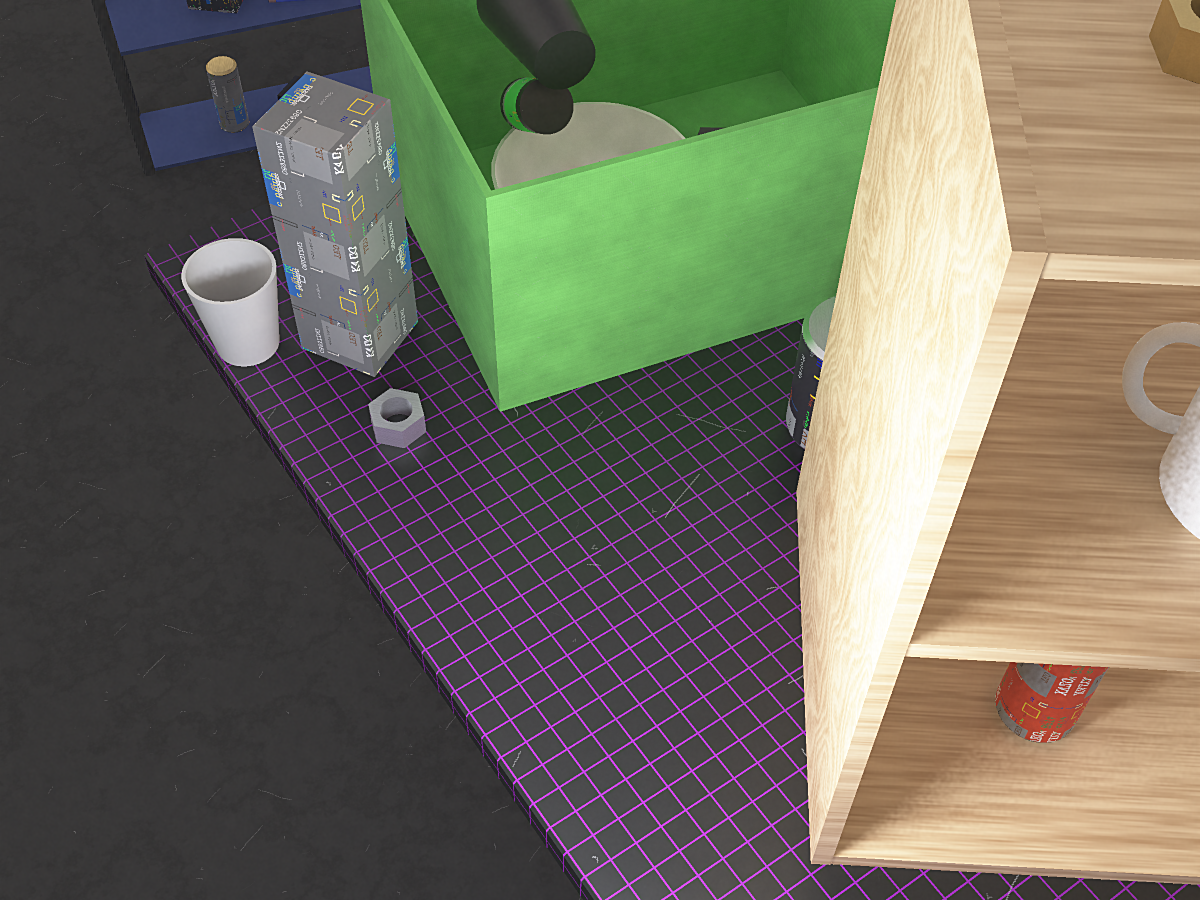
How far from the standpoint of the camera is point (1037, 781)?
3.023 ft

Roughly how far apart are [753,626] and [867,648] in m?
0.28

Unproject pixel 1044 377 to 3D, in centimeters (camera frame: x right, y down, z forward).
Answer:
(24.4, -4.0, 79.1)

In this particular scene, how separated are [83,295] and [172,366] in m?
0.23

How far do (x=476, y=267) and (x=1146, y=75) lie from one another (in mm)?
578

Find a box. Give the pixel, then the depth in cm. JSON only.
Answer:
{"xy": [339, 219], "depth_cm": 101.1}

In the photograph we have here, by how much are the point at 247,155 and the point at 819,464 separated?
189.6 centimetres

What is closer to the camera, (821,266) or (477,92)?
(821,266)

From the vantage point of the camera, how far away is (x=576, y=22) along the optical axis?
1.08 metres

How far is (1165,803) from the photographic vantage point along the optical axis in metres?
0.91

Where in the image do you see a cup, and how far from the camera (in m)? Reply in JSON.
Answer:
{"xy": [542, 38], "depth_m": 1.070}

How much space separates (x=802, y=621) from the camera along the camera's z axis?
1001mm

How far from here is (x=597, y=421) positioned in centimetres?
111.5

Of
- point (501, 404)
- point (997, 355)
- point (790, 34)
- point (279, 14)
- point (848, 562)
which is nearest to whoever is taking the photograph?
point (997, 355)

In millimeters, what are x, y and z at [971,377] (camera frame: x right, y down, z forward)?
(138, -27, 535)

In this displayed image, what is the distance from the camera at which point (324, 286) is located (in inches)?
42.48

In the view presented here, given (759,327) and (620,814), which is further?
(759,327)

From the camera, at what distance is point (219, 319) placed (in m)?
1.09

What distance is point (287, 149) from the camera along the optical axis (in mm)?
981
